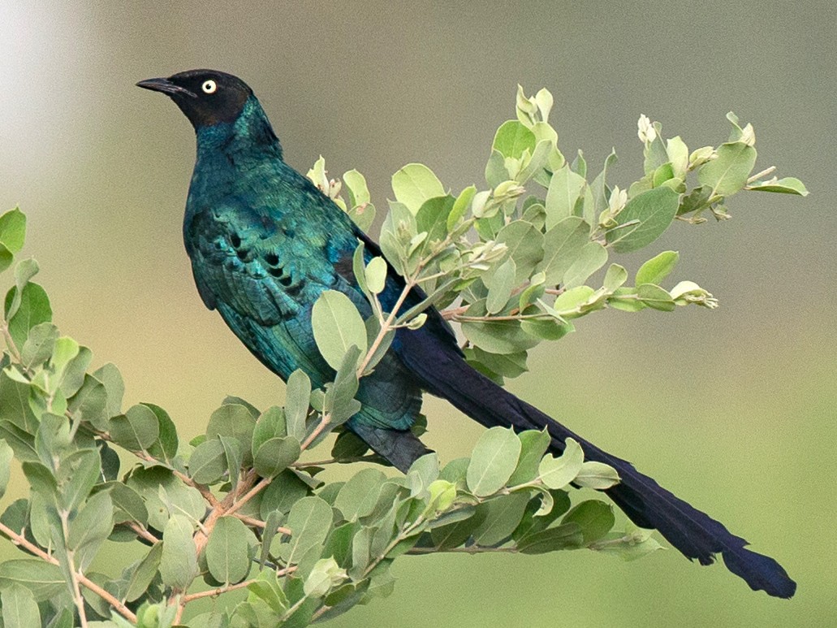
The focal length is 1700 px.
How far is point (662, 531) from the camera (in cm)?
58.3
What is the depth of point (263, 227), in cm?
70.6
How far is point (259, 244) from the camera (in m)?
0.70
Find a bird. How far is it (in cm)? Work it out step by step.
Position in the image: (312, 255)
Opposite edges: (141, 84), (789, 597)
Size in pixels = √((789 - 141)² + (597 - 84)²) = 826 px
Actual size ≈ 33.5 cm
Depth = focal length × actual size / size in pixels = 1700 × 33.5 / 826 = 68.9 cm
